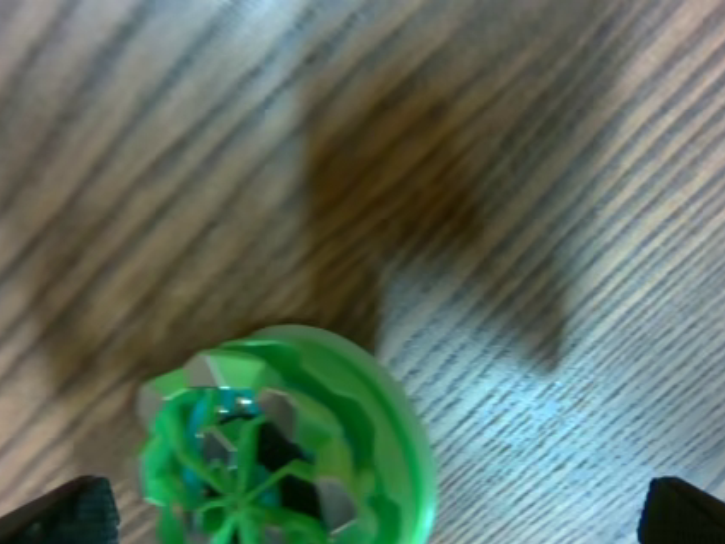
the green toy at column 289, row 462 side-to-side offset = left 1.2 cm
